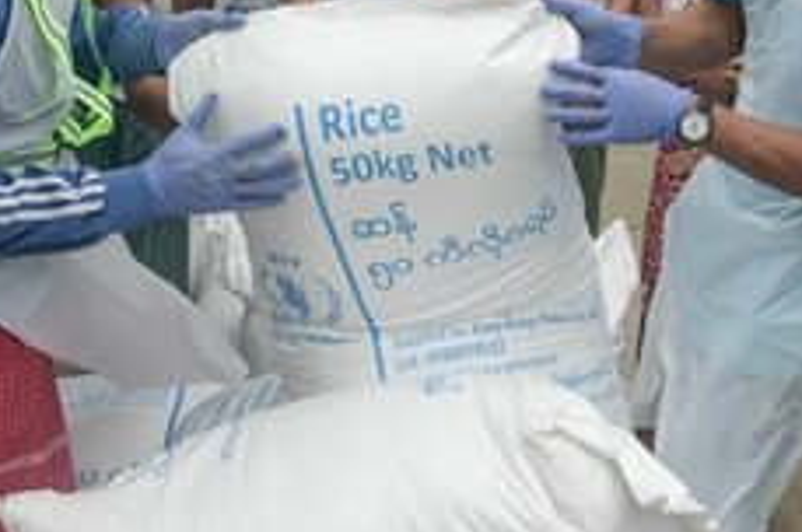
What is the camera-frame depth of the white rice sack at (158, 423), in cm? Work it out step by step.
Edges: (68, 433), (283, 394)
True span parallel to the image plane ≈ 30.3 cm
Span in pixels = √((283 − 68)² + (433 − 394)²) = 219 px
Focal length ≈ 1230 px
Depth = focal length × true span ÷ span in pixels = 1230 × 30.3 ÷ 219 = 170.2 cm
